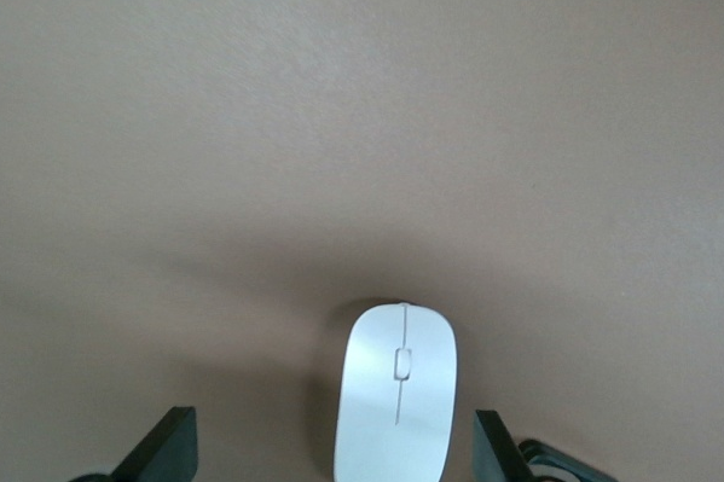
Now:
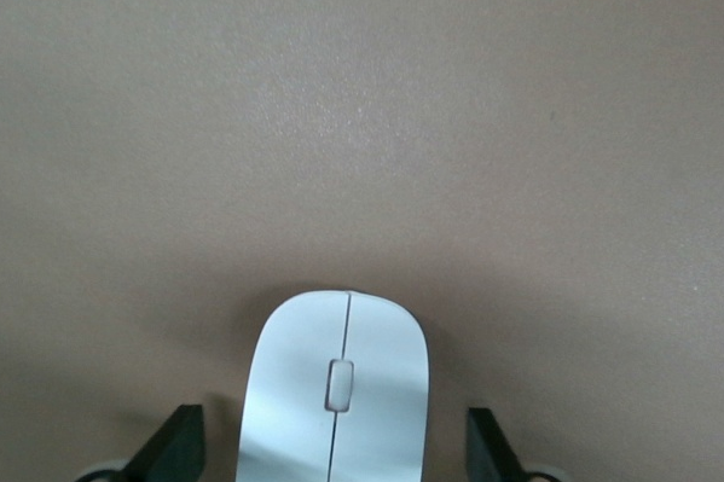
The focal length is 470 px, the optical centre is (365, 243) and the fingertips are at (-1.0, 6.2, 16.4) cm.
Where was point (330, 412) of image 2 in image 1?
[397, 380]
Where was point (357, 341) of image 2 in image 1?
[412, 336]
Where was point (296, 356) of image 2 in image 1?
[375, 346]
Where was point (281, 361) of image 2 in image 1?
[366, 349]
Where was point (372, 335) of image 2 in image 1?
[422, 333]
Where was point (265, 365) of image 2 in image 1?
[356, 350]
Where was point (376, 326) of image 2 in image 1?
[424, 328]
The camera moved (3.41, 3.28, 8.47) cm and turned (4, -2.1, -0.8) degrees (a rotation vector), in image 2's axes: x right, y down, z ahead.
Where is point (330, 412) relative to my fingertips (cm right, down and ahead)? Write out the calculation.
In image 1: (397, 380)
Lens distortion: small
With the camera's turn undone = (397, 380) rotated by (-4, 2.1, 0.8) degrees = (413, 417)
Parallax in x = 413 - 330 = 83 px
Pixels from centre = 413 - 365 = 48 px
Depth = (focal length * move right - pixels from centre * move ahead) / parallax = (470 * 3.41 - 48 * 8.47) / 83 = (1602.7 - 406.56) / 83 = 1196.14 / 83 = 14.4 cm
Right of the camera = (x - centre x) * depth / focal length = (330 - 365) * 14.4 / 470 = -1.1 cm
Down from the camera = (y - centre y) * depth / focal length = (412 - 243) * 14.4 / 470 = 5.2 cm
Offset = (right, down, depth) - fingertips = (-1.1, 5.2, 14.4) - (-1.0, 6.2, 16.4) = (-0.1, -1.0, -2.0) cm
Between the fingers? maybe
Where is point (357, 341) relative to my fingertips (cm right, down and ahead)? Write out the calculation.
In image 1: (412, 336)
Lens distortion: small
With the camera's turn undone = (412, 336) rotated by (-4, 2.1, 0.8) degrees = (429, 372)
Parallax in x = 429 - 357 = 72 px
Pixels from centre = 429 - 365 = 64 px
Depth = (focal length * move right - pixels from centre * move ahead) / parallax = (470 * 3.41 - 64 * 8.47) / 72 = (1602.7 - 542.08) / 72 = 1060.62 / 72 = 14.7 cm
Right of the camera = (x - centre x) * depth / focal length = (357 - 365) * 14.7 / 470 = -0.3 cm
Down from the camera = (y - centre y) * depth / focal length = (341 - 243) * 14.7 / 470 = 3.1 cm
Offset = (right, down, depth) - fingertips = (-0.3, 3.1, 14.7) - (-1.0, 6.2, 16.4) = (0.7, -3.1, -1.7) cm
Between the fingers? no
